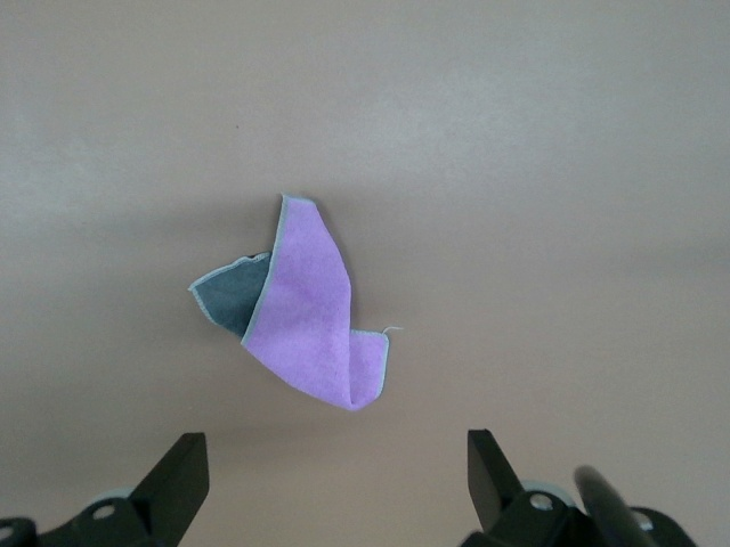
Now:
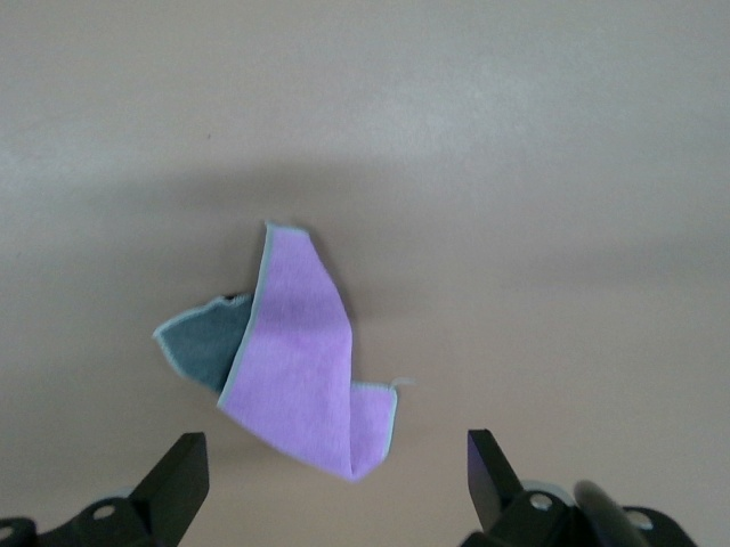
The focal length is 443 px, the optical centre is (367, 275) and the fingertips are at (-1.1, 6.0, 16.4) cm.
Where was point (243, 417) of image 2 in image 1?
[262, 355]
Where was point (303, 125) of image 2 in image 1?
[312, 119]
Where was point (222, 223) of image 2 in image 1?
[247, 196]
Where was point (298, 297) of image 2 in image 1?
[308, 253]
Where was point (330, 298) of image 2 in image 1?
[333, 255]
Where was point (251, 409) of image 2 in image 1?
[268, 349]
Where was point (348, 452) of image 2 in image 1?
[348, 386]
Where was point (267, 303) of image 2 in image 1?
[282, 257]
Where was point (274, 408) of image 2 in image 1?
[287, 349]
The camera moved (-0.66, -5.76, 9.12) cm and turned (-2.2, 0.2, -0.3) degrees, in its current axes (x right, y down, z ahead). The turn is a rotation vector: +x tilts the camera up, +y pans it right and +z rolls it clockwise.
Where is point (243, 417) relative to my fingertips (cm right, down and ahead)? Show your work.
Match in image 1: (262, 355)
Lens distortion: small
Without the rotation = (262, 355) rotated by (2.2, -0.2, 0.3) degrees = (261, 337)
Parallax in y = 337 - 417 = -80 px
Pixels from centre = 337 - 275 = 62 px
Depth = (focal length * move down - pixels from centre * move ahead) / parallax = (443 * (-5.76) - 62 * 9.12) / (-80) = (-2551.68 - 565.44) / (-80) = -3117.12 / (-80) = 39.0 cm
Right of the camera = (x - centre x) * depth / focal length = (243 - 367) * 39.0 / 443 = -10.9 cm
Down from the camera = (y - centre y) * depth / focal length = (417 - 275) * 39.0 / 443 = 12.5 cm
From the fingertips = (right, down, depth) - fingertips = (-10.9, 12.5, 39.0) - (-1.1, 6.0, 16.4) = (-9.8, 6.5, 22.6) cm
Between the fingers? no
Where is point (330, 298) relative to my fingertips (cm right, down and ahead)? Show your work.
Match in image 1: (333, 255)
Lens distortion: small
Without the rotation = (333, 255) rotated by (2.2, -0.2, 0.3) degrees = (332, 238)
Parallax in y = 238 - 298 = -60 px
Pixels from centre = 238 - 275 = -37 px
Depth = (focal length * move down - pixels from centre * move ahead) / parallax = (443 * (-5.76) - (-37) * 9.12) / (-60) = (-2551.68 - (-337.44)) / (-60) = -2214.24 / (-60) = 36.9 cm
Right of the camera = (x - centre x) * depth / focal length = (330 - 367) * 36.9 / 443 = -3.1 cm
Down from the camera = (y - centre y) * depth / focal length = (298 - 275) * 36.9 / 443 = 1.9 cm
From the fingertips = (right, down, depth) - fingertips = (-3.1, 1.9, 36.9) - (-1.1, 6.0, 16.4) = (-2.0, -4.1, 20.5) cm
Between the fingers? no
